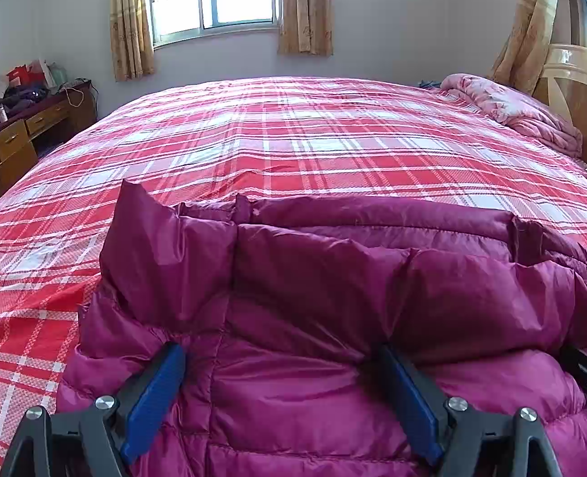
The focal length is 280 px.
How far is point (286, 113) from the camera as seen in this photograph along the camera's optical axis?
495 millimetres

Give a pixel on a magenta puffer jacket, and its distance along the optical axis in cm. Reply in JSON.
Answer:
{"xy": [300, 320], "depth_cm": 11.8}

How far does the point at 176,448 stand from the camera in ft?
0.258

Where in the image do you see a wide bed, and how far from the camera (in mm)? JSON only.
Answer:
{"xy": [276, 139], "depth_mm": 370}

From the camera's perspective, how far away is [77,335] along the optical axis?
128 millimetres

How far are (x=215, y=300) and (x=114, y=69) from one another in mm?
2368

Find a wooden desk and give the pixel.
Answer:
[19, 139]

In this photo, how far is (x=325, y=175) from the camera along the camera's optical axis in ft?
0.916

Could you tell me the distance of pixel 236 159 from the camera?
312 millimetres

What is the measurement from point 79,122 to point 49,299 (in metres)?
2.226

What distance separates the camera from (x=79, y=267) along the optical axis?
0.178m

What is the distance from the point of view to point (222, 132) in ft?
1.335

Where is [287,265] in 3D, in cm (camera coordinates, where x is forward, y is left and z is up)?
(11.8, 0.3, -1.1)

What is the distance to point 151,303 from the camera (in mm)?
114

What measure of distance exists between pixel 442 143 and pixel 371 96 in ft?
1.317

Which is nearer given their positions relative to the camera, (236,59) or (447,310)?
(447,310)

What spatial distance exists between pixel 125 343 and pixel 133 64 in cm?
223.4

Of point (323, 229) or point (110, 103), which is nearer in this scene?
point (323, 229)

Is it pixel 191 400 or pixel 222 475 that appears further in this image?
pixel 191 400

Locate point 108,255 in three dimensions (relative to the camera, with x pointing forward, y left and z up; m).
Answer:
(0.112, 0.089, -0.006)
